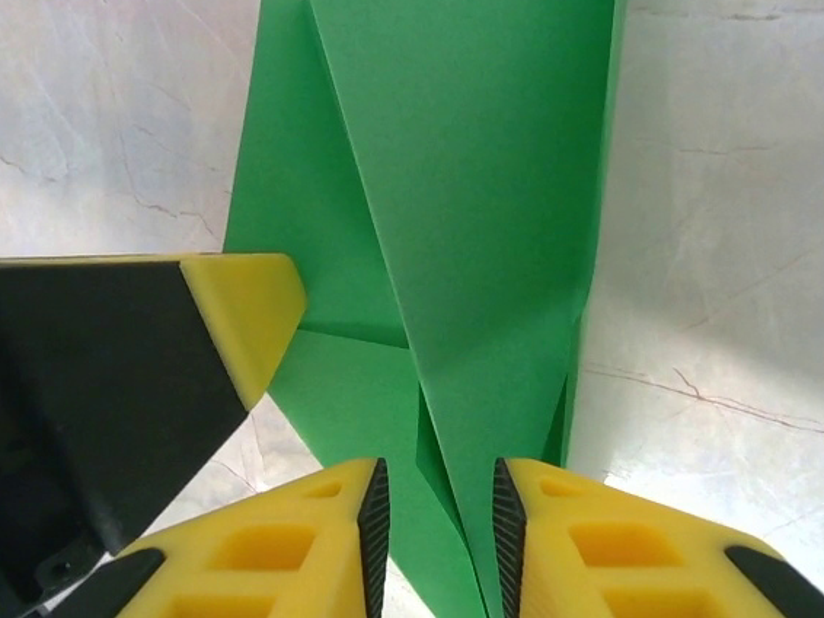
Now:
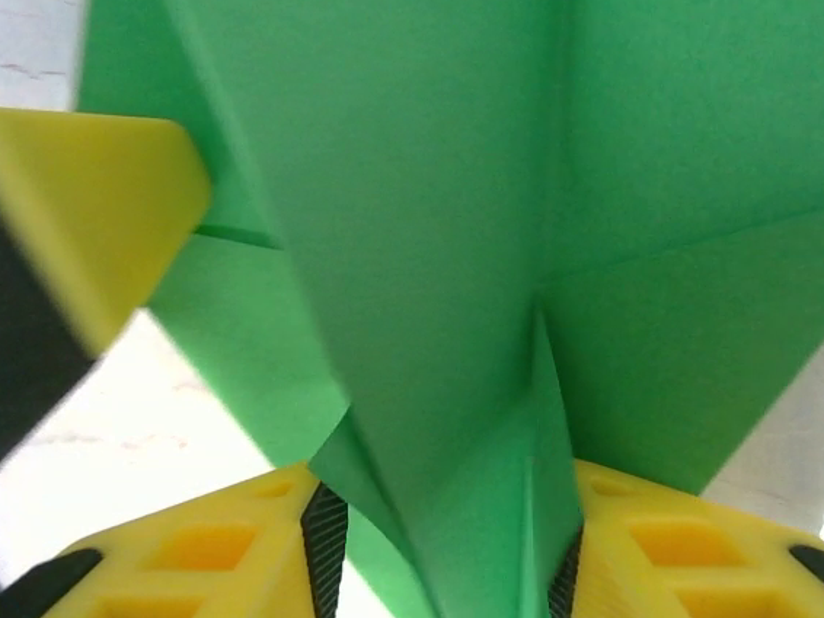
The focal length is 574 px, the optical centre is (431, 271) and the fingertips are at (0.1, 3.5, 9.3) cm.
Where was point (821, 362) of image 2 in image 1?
[731, 421]
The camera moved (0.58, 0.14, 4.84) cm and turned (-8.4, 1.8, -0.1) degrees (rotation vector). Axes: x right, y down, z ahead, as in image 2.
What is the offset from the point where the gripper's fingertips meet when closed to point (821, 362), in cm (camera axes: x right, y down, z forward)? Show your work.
Match in image 1: (731, 421)
Lens distortion: small
Without the rotation = (731, 421) rotated by (8.4, -1.8, 0.1) degrees = (701, 333)
Disparity in x = 701 - 821 = -120 px
Pixels from centre = 701 - 431 = 270 px
Depth = (focal length * move right - pixels from centre * move ahead) / disparity = (574 * 0.58 - 270 * 4.84) / (-120) = (332.92 - 1306.8) / (-120) = -973.88 / (-120) = 8.1 cm
Right of the camera = (x - centre x) * depth / focal length = (821 - 431) * 8.1 / 574 = 5.5 cm
Down from the camera = (y - centre y) * depth / focal length = (362 - 271) * 8.1 / 574 = 1.3 cm
Offset = (right, down, depth) - fingertips = (5.5, 1.3, 8.1) - (0.1, 3.5, 9.3) = (5.4, -2.2, -1.2) cm
Between the fingers? no
